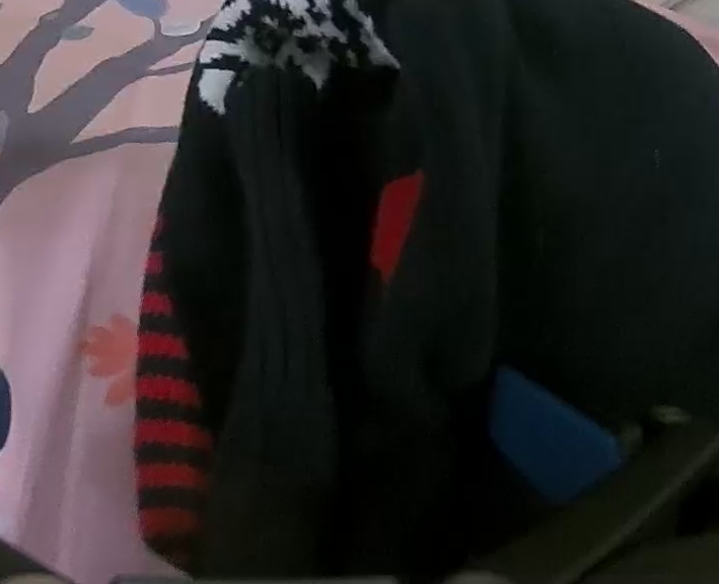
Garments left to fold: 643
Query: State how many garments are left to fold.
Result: There are 643 garments left to fold.
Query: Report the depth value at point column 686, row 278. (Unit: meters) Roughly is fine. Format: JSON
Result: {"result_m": 0.15}
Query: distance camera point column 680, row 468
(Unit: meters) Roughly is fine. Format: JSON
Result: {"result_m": 0.09}
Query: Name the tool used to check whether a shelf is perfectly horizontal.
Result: A spirit level
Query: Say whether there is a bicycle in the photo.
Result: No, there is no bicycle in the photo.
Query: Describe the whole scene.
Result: Dark knitted items, with a black-and-white patterned part at the top and some red details, lie over a pink cloth printed with branches and flowers. A flat blue piece and a dark bar-like object are at the lower right. The picture is dim and a little blurry.
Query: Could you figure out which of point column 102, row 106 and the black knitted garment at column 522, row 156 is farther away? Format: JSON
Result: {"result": "point column 102, row 106"}
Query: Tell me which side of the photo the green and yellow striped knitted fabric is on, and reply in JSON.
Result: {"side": "left", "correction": "The stripes on the knitted fabric are red and black, not green and yellow."}
